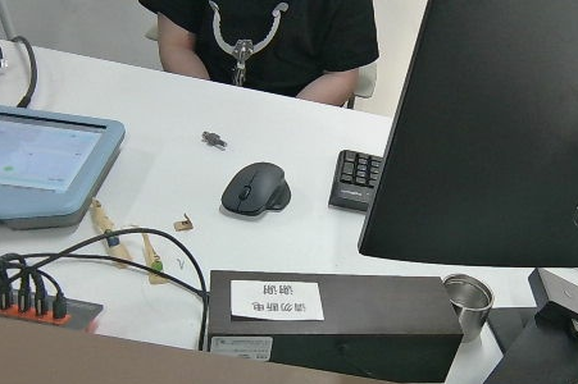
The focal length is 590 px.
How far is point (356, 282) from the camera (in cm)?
56.9
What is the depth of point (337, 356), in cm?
52.6
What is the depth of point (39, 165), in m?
0.684
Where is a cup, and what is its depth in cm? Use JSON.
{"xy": [470, 296], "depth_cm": 63.7}
